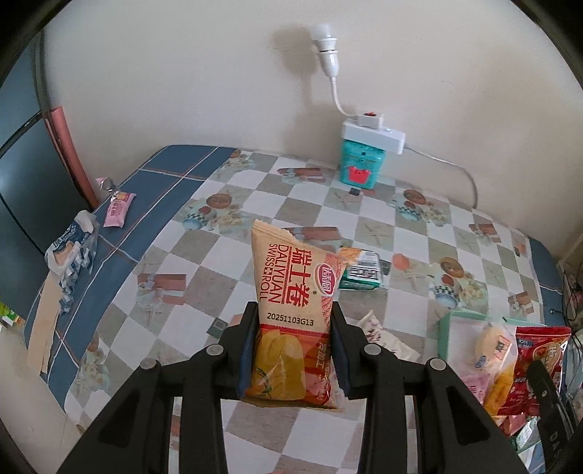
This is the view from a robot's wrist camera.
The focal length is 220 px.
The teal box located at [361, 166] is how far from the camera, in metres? 0.381
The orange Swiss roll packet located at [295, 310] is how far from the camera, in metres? 0.101
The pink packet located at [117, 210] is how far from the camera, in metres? 0.353
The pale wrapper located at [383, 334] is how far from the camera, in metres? 0.234
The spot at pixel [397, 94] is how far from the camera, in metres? 0.305
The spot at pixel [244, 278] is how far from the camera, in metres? 0.302
